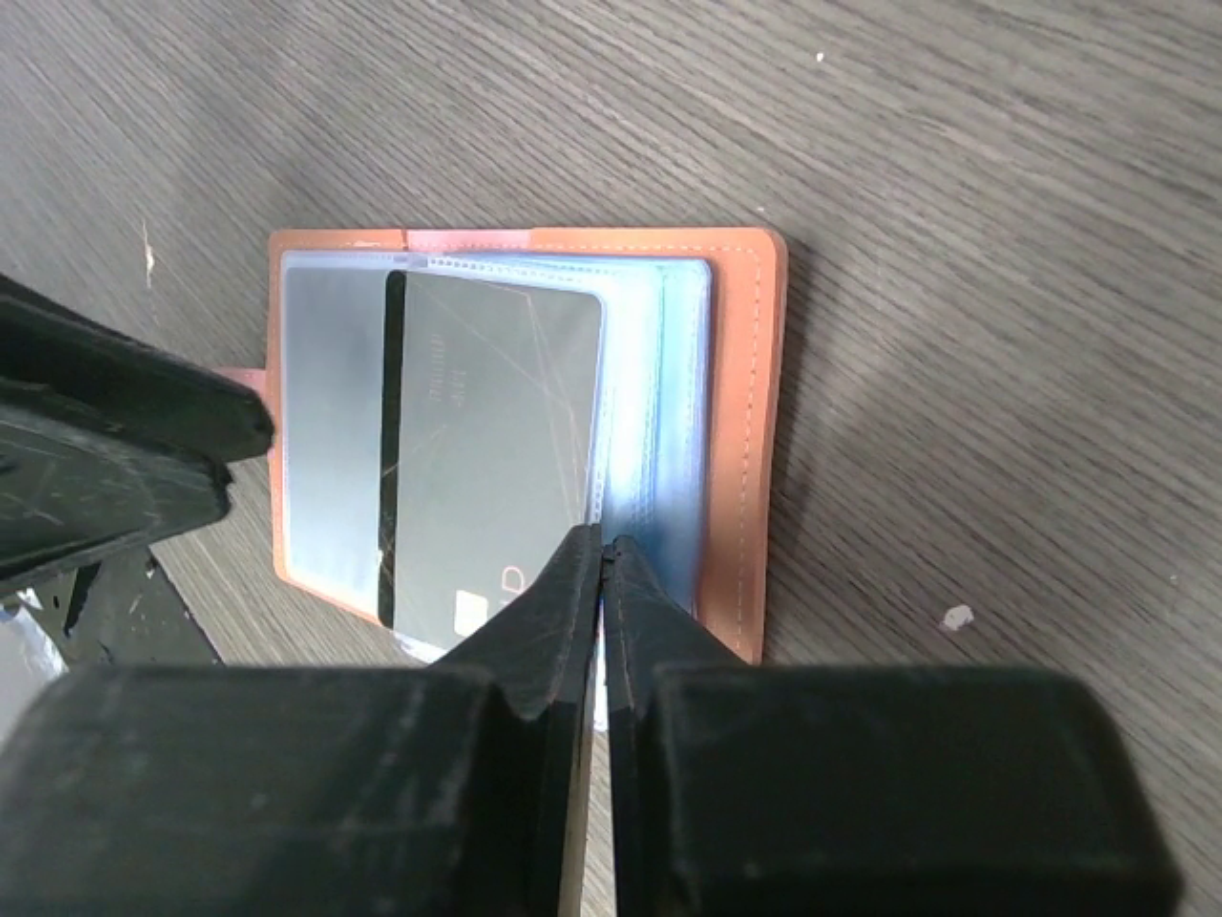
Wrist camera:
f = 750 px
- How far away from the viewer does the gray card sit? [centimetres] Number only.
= 15.7
